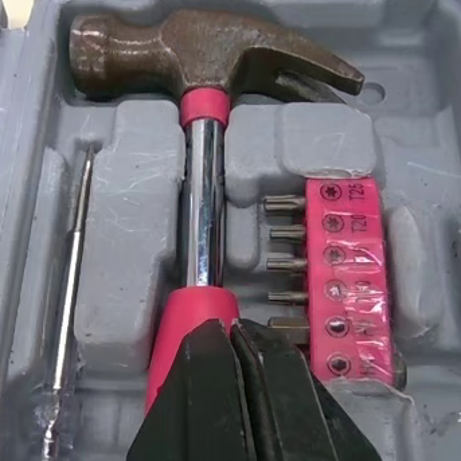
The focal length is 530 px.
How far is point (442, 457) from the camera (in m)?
0.107
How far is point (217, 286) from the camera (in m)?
0.112
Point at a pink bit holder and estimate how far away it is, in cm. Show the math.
Pixel: (342, 285)
Edges: (306, 281), (387, 278)
Span in pixels = √((387 − 306)² + (281 − 278)²) = 81 px
Actual span ≈ 1.7 cm
Depth = focal length × actual span / span in pixels = 530 × 1.7 / 81 = 11.1 cm
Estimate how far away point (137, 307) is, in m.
0.111
